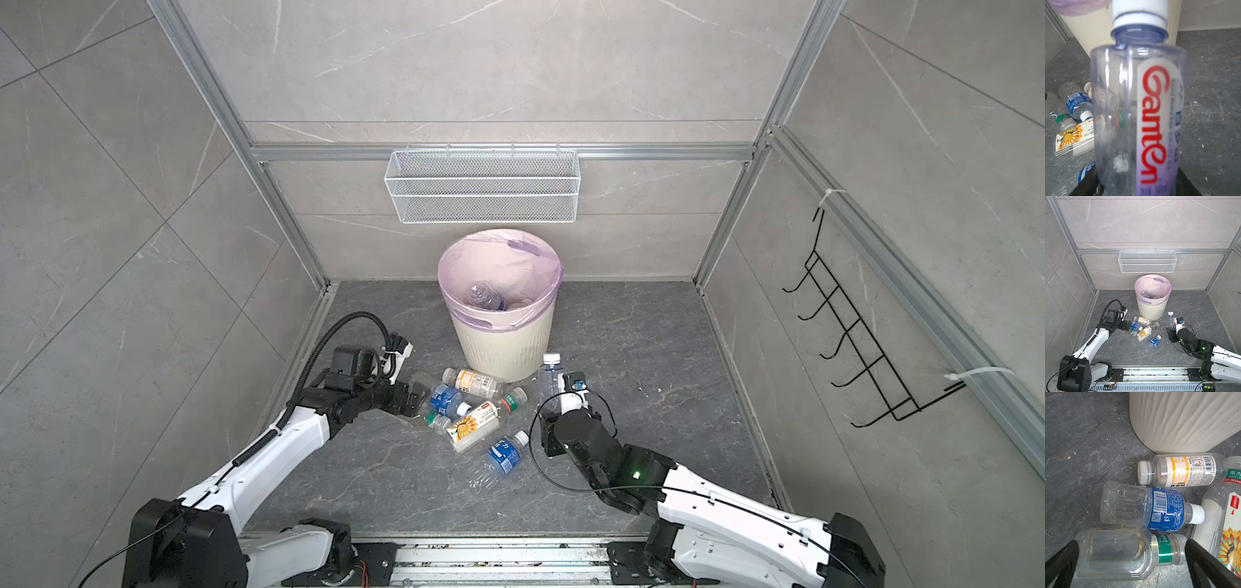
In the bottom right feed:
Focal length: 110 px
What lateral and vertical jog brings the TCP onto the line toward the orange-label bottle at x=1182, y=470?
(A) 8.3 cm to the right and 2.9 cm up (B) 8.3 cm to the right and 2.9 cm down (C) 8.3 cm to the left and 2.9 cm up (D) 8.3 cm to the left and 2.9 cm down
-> A
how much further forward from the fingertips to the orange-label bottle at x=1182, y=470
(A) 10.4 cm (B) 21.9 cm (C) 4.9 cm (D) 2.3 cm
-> A
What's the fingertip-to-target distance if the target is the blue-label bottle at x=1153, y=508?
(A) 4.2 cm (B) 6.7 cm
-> B
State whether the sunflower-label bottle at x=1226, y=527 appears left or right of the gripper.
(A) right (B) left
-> A
